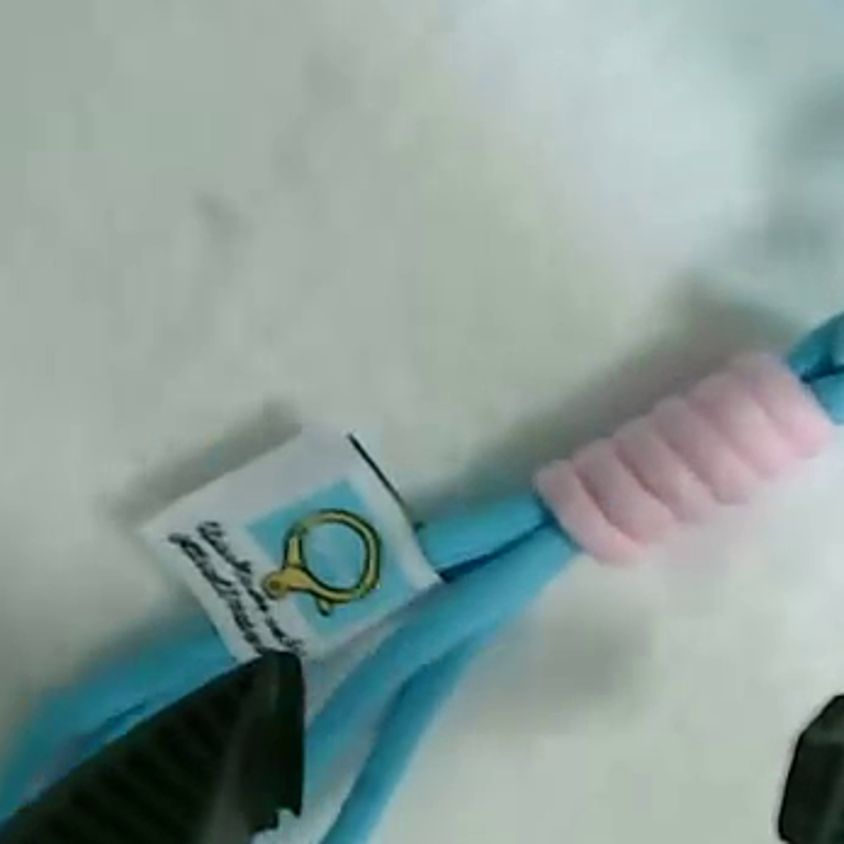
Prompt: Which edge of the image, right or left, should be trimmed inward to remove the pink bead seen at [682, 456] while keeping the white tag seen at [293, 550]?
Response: right

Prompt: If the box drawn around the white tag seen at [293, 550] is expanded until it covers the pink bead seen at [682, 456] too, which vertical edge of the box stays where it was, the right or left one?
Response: left

